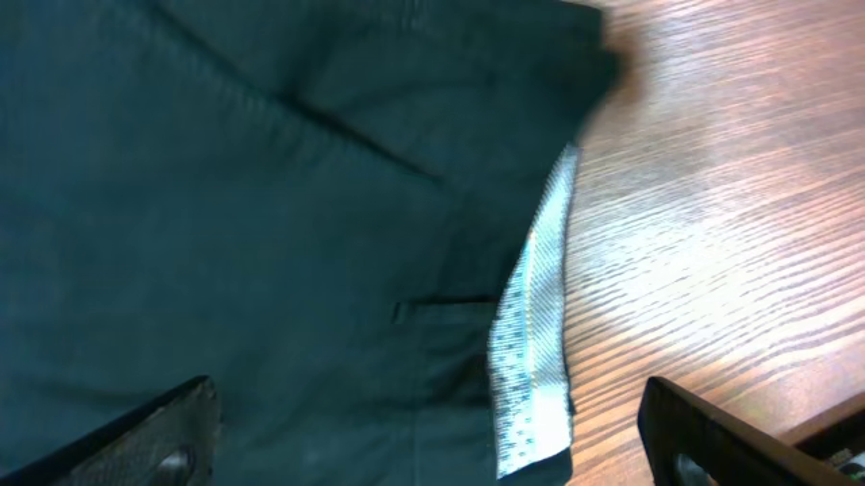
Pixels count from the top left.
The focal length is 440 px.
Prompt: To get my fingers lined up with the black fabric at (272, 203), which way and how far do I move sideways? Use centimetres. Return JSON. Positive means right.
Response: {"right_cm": -6.9}

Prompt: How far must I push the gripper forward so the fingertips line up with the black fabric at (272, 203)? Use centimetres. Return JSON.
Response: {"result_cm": 10.6}

